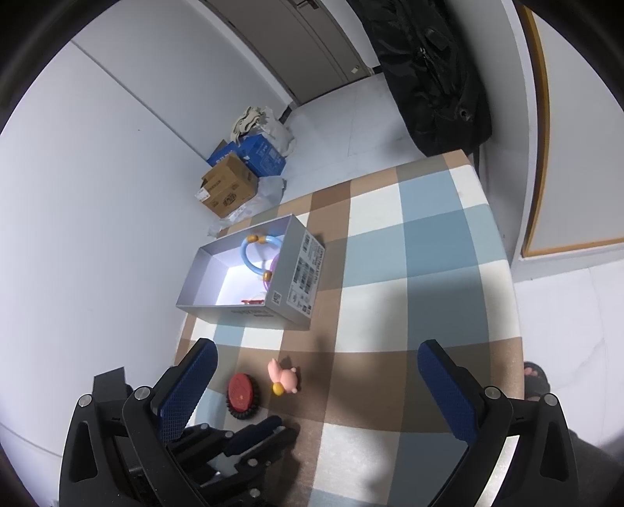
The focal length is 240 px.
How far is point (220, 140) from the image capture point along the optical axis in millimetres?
1329

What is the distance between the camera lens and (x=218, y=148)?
1.297m

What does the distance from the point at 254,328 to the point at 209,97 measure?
69.11 inches

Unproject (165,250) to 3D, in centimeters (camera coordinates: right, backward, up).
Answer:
(-73.9, -98.4, 10.2)

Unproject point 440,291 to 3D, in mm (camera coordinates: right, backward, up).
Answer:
(96, -173, -16)

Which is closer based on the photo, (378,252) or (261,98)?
(378,252)

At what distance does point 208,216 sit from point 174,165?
0.359 metres

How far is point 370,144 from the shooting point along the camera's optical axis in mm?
1074

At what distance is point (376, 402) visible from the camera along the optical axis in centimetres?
15.8

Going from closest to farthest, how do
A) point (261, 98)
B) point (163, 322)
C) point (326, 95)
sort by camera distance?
point (163, 322) < point (261, 98) < point (326, 95)

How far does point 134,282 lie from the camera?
0.831 m

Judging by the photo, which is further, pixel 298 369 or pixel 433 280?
pixel 298 369

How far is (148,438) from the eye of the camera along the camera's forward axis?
4.2cm

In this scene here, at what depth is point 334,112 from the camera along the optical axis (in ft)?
5.028

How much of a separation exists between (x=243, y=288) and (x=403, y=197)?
0.233m

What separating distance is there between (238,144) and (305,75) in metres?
1.393

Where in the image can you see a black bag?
(433, 74)

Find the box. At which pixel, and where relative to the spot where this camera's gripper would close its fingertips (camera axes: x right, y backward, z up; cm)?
(300, 273), offset (-1.8, -9.7, 3.4)

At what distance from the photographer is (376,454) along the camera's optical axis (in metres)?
0.134
